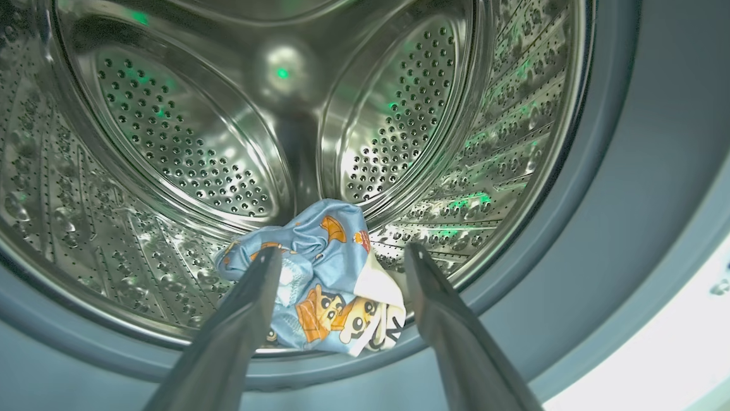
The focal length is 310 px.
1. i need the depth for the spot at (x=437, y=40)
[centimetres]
about 39cm
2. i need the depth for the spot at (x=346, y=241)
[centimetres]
about 22cm
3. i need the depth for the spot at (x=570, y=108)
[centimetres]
about 17cm
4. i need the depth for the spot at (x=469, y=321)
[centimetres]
about 8cm
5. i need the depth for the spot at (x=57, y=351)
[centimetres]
about 15cm
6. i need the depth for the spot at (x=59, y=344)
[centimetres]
about 15cm
